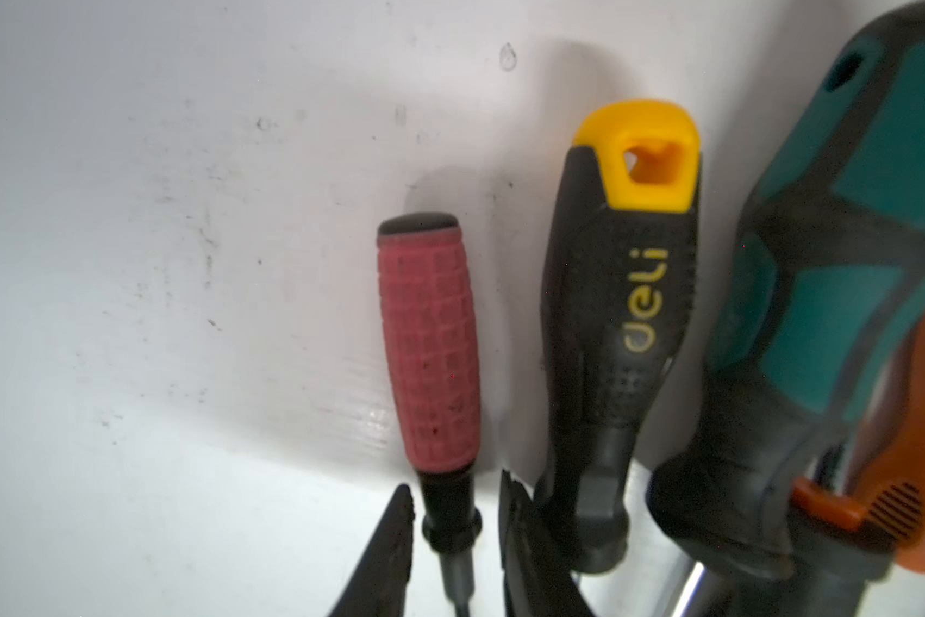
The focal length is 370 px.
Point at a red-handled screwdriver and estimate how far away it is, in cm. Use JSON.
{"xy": [423, 271], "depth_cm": 7.4}
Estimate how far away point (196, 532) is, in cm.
11.5
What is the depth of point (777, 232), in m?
0.069
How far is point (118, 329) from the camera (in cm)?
10.5
